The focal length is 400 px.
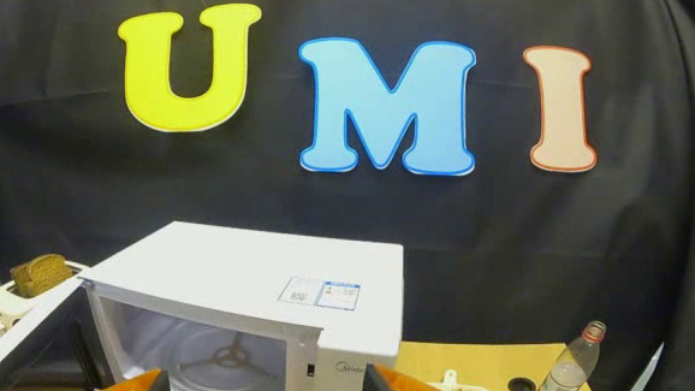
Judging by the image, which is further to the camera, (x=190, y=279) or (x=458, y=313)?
(x=458, y=313)

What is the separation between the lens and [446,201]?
76.2cm

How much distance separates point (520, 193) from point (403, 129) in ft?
0.932

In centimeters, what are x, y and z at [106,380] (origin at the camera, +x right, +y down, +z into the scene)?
(-34.8, 32.1, 43.0)

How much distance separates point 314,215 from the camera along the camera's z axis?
2.565ft

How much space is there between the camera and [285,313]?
38.9cm

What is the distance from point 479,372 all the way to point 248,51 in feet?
2.766

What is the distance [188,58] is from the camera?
2.363ft

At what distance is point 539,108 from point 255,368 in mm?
760

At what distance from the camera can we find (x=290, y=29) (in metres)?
0.710

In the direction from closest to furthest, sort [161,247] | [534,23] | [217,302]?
[217,302] < [161,247] < [534,23]

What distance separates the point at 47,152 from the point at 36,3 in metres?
0.518

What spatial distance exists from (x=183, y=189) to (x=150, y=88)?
0.268 meters

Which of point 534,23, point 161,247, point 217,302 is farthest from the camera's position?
point 534,23

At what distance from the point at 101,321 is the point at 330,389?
33.6 centimetres

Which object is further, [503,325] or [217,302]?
[503,325]

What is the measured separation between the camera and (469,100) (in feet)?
2.372

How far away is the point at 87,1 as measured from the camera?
2.233 feet

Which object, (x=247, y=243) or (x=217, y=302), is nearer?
(x=217, y=302)

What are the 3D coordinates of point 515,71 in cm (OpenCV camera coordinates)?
(35.7, -28.5, 70.3)

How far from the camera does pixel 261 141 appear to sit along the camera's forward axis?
2.477 feet

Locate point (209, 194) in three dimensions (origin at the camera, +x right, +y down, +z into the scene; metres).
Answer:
(-0.292, -0.004, 0.781)

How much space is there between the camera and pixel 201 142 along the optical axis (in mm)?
759
